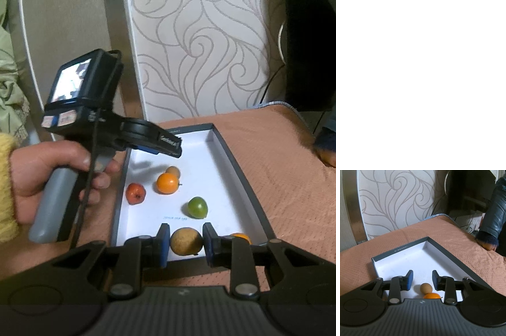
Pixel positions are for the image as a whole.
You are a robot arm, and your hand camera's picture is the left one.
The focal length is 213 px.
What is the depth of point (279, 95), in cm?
62.3
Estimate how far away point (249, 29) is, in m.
0.533
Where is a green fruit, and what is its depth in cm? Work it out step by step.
Location: (197, 207)
Edge pixels: (197, 196), (197, 219)
Apparent size = 219 - 196 = 23 px
Physical size ≈ 2.9 cm
Distance from the camera = focal length · physical size / apparent size = 213 · 2.9 / 23 = 26.9 cm
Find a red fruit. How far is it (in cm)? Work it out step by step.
Location: (135, 194)
Edge pixels: (135, 183), (135, 204)
Apparent size = 204 - 183 = 21 px
Physical size ≈ 3.1 cm
Distance from the camera = focal length · physical size / apparent size = 213 · 3.1 / 21 = 31.4 cm
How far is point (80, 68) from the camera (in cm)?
15.9
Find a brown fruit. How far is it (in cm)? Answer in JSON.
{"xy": [186, 241], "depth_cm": 12.7}
